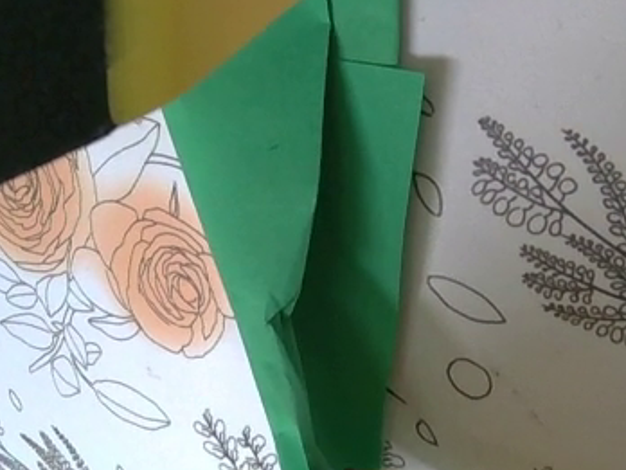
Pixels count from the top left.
which is nearer, point (18, 289) or point (398, 26)
Point (398, 26)

Can you tell how far point (126, 463) is from the camera? Round it.
14 cm

Tell me the distance from the viewpoint to point (402, 427). Round it.
10 cm

need distance point (475, 168) to point (51, 442)
Round it.
12 cm

Estimate depth: point (475, 168). Round it.
9 cm

Can you tell how far point (531, 287) is from the camera? Round it.
9 cm

